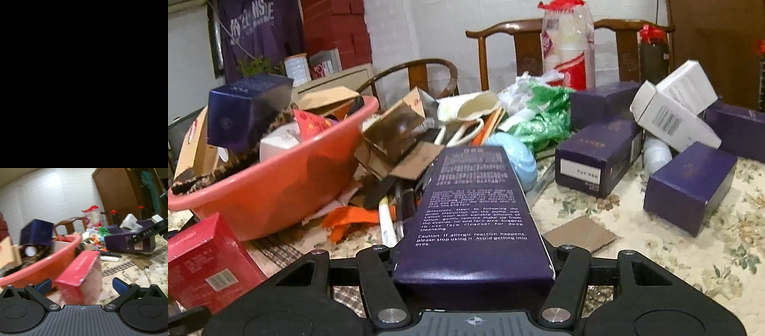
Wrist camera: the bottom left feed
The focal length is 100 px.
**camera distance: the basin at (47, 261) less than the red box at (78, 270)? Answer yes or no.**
No.

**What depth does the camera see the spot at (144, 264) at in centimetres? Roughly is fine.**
Roughly 22 cm.

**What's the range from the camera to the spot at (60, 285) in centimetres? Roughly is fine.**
Roughly 11 cm.

